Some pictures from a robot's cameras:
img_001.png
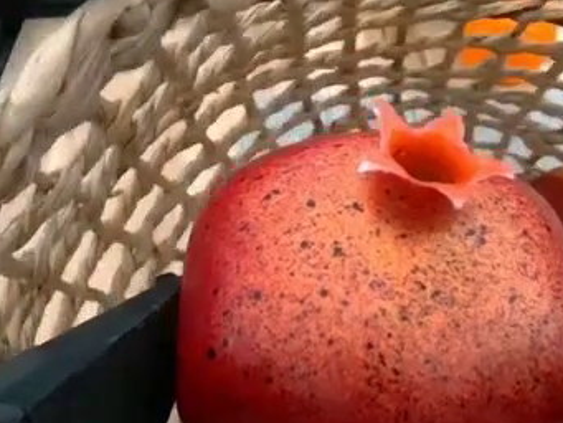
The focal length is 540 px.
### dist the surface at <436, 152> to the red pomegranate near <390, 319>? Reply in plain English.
Around 28 millimetres.

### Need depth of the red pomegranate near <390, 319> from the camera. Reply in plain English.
Approximately 75 millimetres.

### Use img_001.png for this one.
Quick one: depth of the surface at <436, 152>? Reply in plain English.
Close to 85 millimetres.

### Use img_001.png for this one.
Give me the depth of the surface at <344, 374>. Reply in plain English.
Its depth is about 74 millimetres.

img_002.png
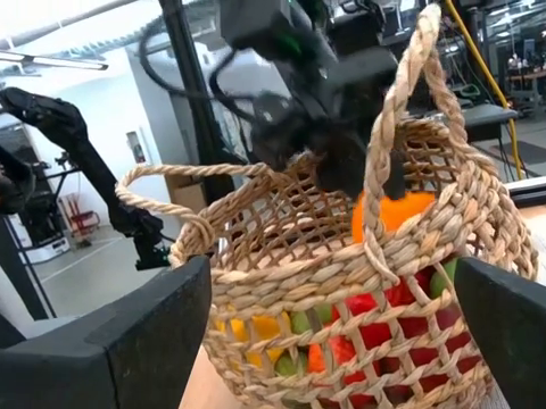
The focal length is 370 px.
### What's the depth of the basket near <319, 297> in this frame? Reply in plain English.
It's roughly 190 millimetres from the lens.

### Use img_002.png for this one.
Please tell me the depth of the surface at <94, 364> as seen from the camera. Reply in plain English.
About 57 millimetres from the camera.

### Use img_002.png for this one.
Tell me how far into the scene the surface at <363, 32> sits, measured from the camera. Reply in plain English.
The depth is 272 millimetres.

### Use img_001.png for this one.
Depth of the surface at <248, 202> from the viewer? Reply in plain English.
About 87 millimetres from the camera.

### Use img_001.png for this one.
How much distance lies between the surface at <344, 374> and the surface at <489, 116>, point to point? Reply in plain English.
Approximately 221 millimetres.

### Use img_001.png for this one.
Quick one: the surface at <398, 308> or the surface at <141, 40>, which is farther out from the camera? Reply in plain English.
It's the surface at <141, 40>.

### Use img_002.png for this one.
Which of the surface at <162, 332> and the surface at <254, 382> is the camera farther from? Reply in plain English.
The surface at <254, 382> lies farther out.

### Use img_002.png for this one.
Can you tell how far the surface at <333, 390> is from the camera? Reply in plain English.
Roughly 203 millimetres.

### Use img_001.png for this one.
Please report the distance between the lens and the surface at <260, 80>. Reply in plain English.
Maybe 218 millimetres.

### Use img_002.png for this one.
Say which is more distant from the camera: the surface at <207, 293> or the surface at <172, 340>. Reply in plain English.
I'd go with the surface at <207, 293>.

